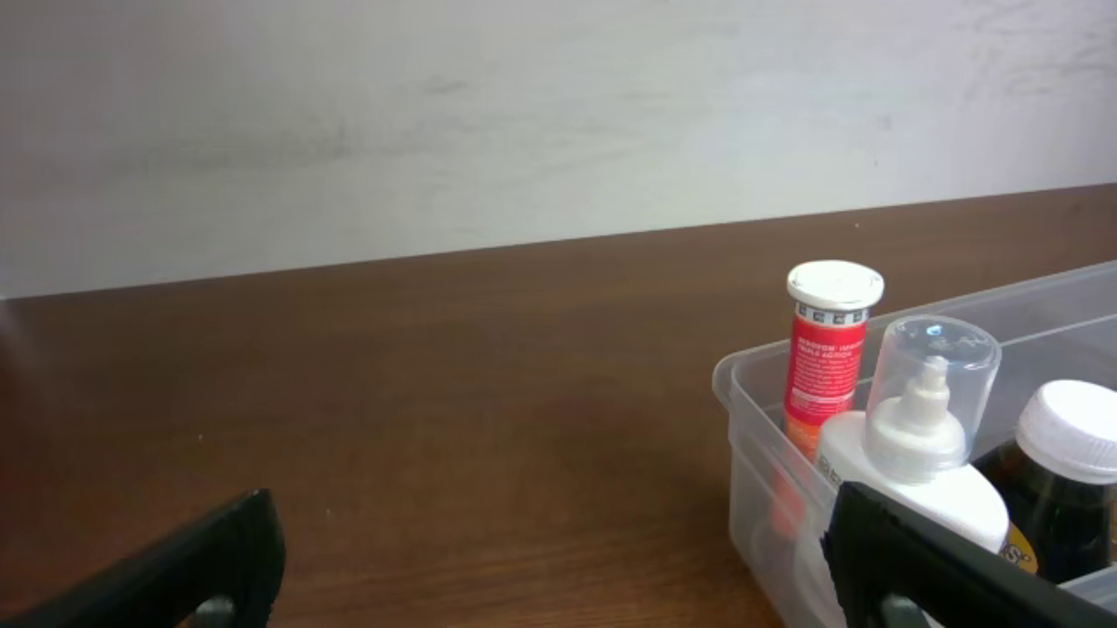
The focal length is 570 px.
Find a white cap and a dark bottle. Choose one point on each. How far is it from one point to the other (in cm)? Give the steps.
White cap: at (1069, 419), depth: about 18.3 cm
Dark bottle: at (1049, 470), depth: about 18.8 cm
Offset in the image plane: about 1.8 cm
Depth offset = 18.8 - 18.3 = 0.5 cm
Straight-line distance = sqrt(offset in the image plane^2 + depth offset^2) = sqrt(1.8^2 + 0.5^2) = 1.9 cm
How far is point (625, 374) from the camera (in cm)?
40.8
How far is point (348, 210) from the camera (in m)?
0.584
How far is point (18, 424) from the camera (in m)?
0.407
